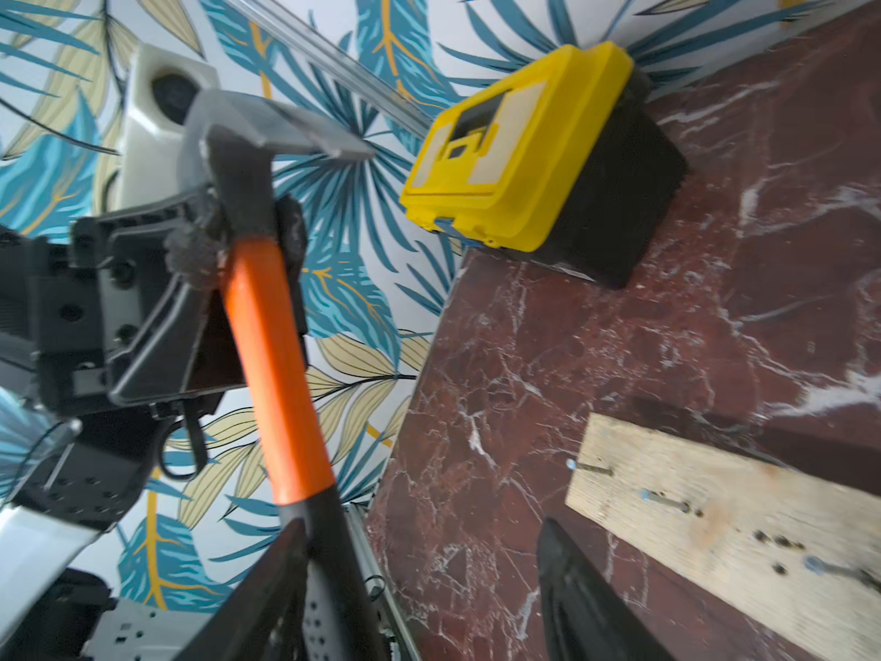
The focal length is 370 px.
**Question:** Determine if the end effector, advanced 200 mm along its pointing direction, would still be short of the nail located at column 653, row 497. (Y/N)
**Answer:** N.

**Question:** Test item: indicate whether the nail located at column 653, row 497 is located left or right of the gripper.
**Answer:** Right.

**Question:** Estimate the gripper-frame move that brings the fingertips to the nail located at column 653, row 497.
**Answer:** 167 mm to the right, 133 mm down and 125 mm forward.

